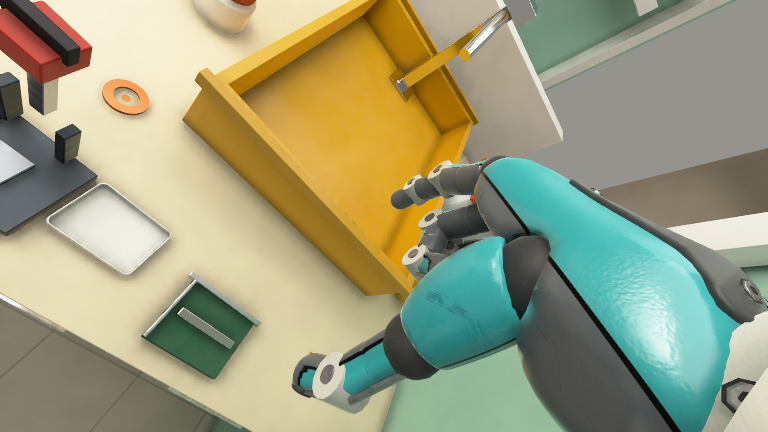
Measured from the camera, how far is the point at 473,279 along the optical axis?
5.6cm

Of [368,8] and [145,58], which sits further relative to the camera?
[368,8]

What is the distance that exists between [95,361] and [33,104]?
46.90 inches

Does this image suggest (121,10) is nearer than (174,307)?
No

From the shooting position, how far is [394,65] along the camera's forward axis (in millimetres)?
1305

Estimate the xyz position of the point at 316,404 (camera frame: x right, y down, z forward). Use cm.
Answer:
(-15.9, 44.5, 73.5)

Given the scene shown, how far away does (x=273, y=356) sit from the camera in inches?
27.18

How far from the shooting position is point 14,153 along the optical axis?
463 millimetres

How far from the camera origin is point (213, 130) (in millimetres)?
654

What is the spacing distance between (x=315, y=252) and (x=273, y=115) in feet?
1.236

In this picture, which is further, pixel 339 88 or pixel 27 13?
pixel 339 88

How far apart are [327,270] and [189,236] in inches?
13.42

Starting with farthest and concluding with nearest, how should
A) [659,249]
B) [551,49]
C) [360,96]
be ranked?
[551,49]
[360,96]
[659,249]

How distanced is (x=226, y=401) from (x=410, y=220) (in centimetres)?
68.1

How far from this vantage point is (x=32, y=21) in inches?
12.14

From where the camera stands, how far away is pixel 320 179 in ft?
2.880

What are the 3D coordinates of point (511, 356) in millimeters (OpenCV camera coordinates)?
(318, 350, 775)

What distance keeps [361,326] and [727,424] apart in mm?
908

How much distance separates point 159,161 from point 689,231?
43.48 inches

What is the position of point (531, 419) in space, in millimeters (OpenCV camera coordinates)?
(309, 427, 653)

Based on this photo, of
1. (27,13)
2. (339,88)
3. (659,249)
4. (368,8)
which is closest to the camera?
(659,249)

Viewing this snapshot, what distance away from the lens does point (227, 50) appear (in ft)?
2.581

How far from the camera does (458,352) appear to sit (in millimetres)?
59
